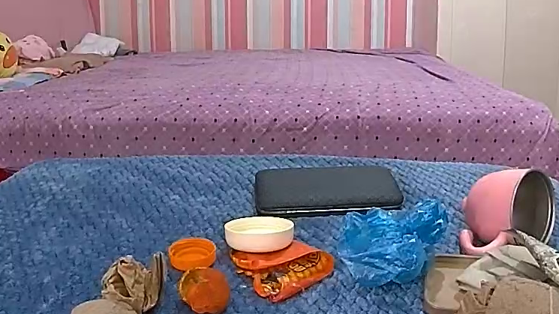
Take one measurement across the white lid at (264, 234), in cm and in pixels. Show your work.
Actual size ~ 6.0 cm
Endpoints: (223, 234), (294, 234)
Size in the image = 294 - 223 = 71 px
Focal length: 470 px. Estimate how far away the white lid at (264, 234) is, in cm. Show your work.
Distance = focal length * actual size / size in the image = 470 * 6.0 / 71 = 39.7 cm
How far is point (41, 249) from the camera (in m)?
0.388
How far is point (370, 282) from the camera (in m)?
0.327
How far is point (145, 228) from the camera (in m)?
0.437
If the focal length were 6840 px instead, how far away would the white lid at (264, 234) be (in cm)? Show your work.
Distance = focal length * actual size / size in the image = 6840 * 6.0 / 71 = 578.0 cm
